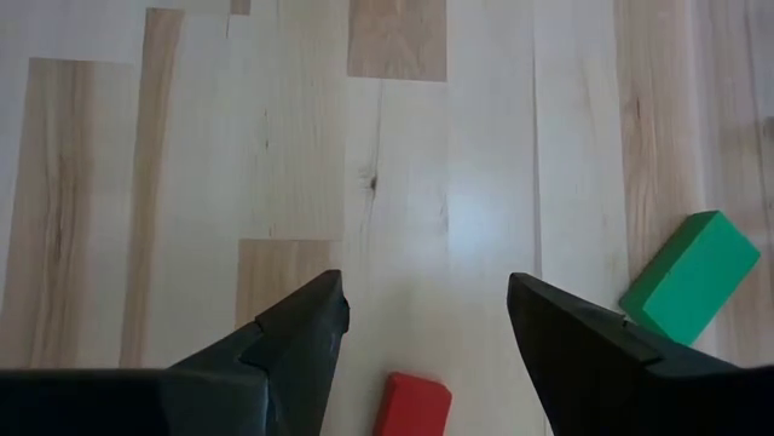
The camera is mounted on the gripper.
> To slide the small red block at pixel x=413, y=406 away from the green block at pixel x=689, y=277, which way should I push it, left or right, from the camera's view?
Left
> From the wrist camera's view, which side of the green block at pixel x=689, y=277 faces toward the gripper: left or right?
Left
